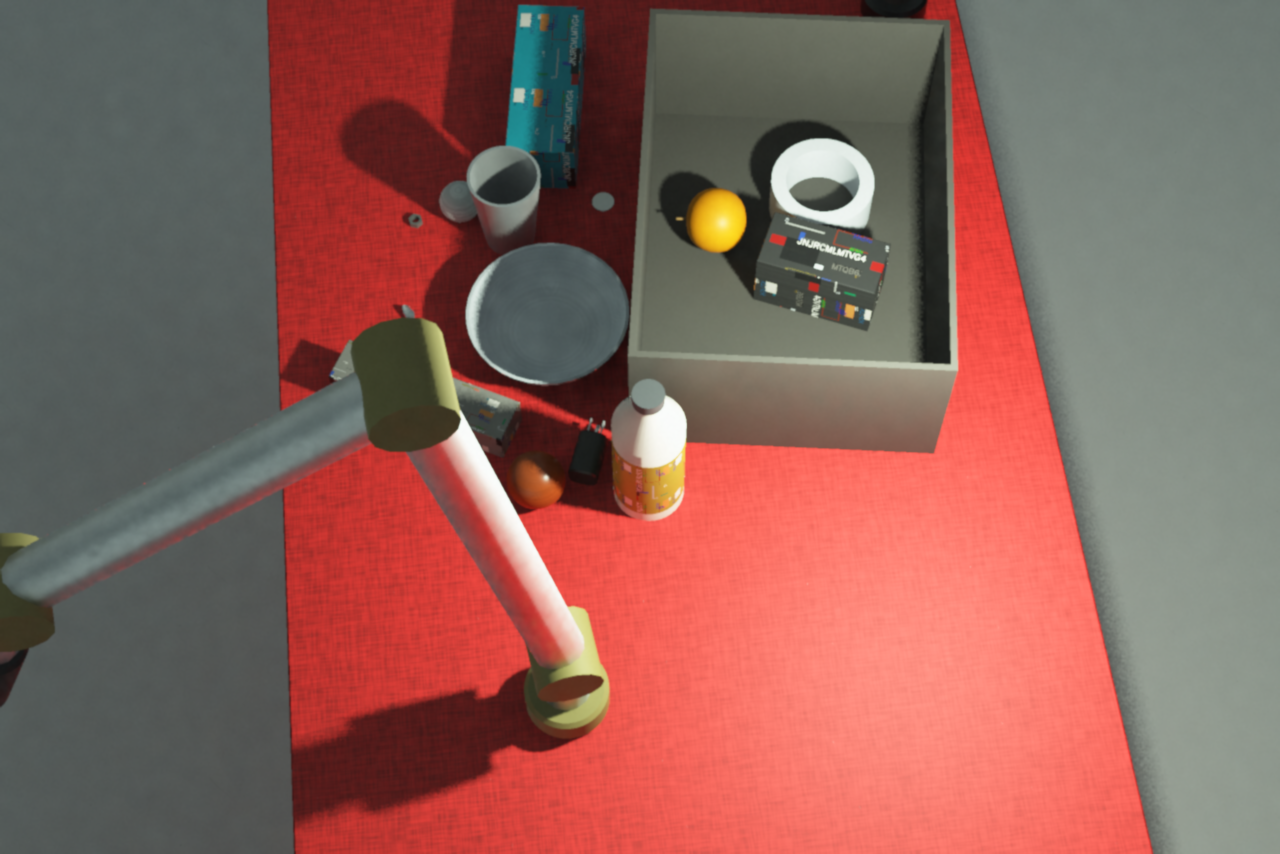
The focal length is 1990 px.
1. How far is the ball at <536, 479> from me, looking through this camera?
around 189 cm
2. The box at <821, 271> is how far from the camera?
around 197 cm
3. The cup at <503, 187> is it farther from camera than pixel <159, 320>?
no
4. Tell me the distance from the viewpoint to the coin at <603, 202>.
around 210 cm
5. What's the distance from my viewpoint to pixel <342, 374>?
around 196 cm
